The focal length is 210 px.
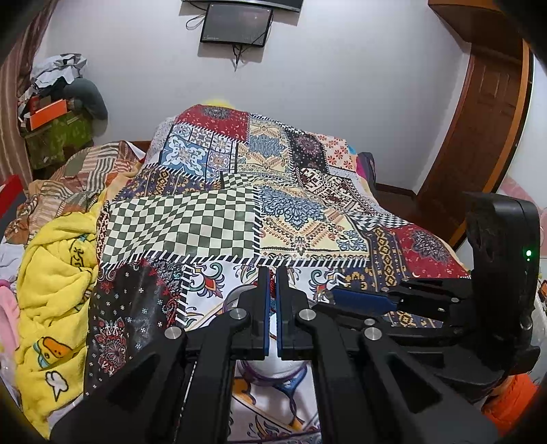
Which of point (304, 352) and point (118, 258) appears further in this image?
point (118, 258)

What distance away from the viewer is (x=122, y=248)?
24.5cm

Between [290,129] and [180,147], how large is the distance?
1.535ft

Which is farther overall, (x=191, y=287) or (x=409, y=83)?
(x=409, y=83)

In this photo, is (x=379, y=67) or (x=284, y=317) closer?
(x=284, y=317)

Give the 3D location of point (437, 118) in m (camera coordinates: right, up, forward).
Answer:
(1.616, 1.011, 1.424)

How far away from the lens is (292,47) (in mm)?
1018

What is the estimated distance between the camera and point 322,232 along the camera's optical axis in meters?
0.307

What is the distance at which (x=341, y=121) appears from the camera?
143.1 centimetres

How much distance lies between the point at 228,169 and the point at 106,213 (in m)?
0.347

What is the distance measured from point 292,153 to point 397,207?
1.630m

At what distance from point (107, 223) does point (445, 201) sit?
2301 millimetres

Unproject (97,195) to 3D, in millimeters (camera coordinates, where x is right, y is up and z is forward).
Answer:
(-630, 89, 547)

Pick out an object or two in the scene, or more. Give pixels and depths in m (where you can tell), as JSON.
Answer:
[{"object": "wooden door", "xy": [478, 130]}, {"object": "yellow blanket", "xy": [51, 280]}, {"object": "dish", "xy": [263, 376], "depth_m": 0.134}]

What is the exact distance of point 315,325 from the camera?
71mm

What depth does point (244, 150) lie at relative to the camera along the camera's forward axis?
2.021ft

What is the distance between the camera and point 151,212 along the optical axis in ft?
0.950

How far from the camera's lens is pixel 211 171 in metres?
0.529
